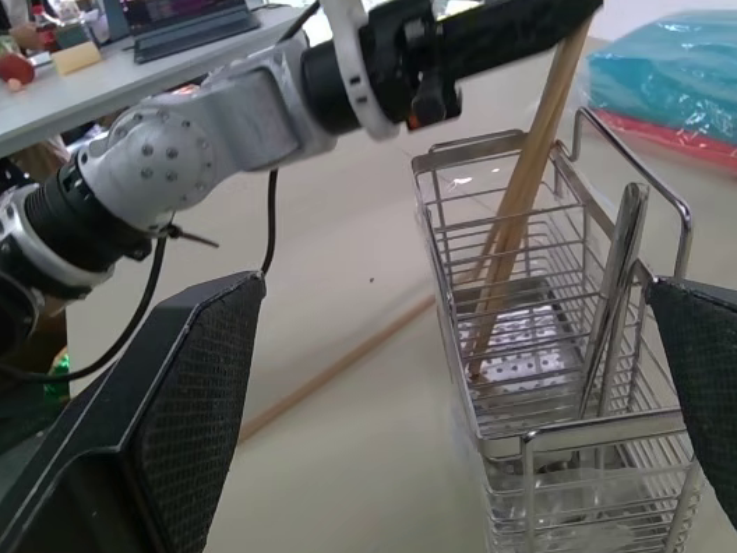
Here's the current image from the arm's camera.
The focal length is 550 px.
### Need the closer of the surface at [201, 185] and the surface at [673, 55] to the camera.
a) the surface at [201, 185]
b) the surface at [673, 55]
a) the surface at [201, 185]

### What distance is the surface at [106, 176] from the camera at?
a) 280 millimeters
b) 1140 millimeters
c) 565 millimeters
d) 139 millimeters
a) 280 millimeters

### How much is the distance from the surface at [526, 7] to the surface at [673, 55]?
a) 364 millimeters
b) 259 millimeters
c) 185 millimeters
a) 364 millimeters

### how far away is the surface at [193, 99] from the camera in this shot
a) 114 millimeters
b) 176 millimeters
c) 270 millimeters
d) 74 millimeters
c) 270 millimeters

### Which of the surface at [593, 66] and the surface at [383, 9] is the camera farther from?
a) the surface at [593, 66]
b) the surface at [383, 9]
a) the surface at [593, 66]

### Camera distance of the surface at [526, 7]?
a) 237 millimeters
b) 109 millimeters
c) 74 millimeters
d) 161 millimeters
a) 237 millimeters

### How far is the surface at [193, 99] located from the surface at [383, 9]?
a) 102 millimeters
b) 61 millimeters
a) 102 millimeters

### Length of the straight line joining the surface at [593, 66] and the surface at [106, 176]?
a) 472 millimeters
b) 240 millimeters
a) 472 millimeters

